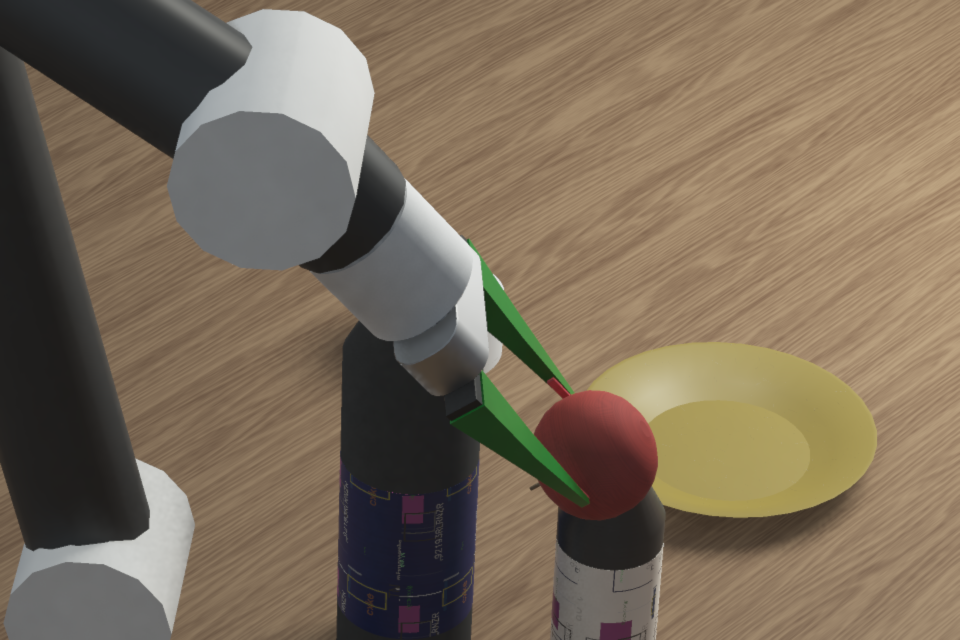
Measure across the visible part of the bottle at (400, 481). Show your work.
Real span ≈ 8.6 cm
Edges: (340, 480), (477, 483)
Span in the image = √((477 − 340)² + (483 − 480)²) = 137 px
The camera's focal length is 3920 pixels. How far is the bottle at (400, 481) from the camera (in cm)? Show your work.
Distance = focal length × real span ÷ span in the image = 3920 × 8.6 ÷ 137 = 246.1 cm
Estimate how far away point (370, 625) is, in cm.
250.2
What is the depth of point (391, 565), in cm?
246.9
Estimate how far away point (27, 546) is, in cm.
230.9
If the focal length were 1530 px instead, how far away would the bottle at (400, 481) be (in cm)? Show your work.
Distance = focal length × real span ÷ span in the image = 1530 × 8.6 ÷ 137 = 96.0 cm
